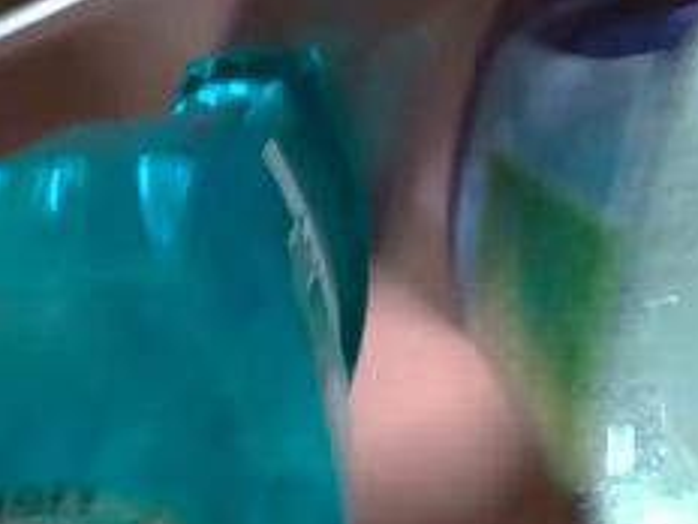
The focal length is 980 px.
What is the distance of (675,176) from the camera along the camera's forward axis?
0.104 m

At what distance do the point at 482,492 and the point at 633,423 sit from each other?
12.8cm

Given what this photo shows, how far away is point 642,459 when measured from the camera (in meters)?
0.114

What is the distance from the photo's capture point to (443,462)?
0.233m

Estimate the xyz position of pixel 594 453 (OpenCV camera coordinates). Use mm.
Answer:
(29, 23, 120)

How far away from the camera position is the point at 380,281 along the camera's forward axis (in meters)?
0.220

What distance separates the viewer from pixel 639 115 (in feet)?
0.370

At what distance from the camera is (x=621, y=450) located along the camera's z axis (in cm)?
11.6

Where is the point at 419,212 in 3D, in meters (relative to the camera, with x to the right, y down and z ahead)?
(0.015, -0.011, 0.216)

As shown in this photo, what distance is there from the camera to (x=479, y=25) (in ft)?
0.672

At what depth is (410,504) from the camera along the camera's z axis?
0.773ft

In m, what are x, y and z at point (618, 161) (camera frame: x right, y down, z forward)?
(0.032, -0.012, 0.118)

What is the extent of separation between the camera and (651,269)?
0.348 feet
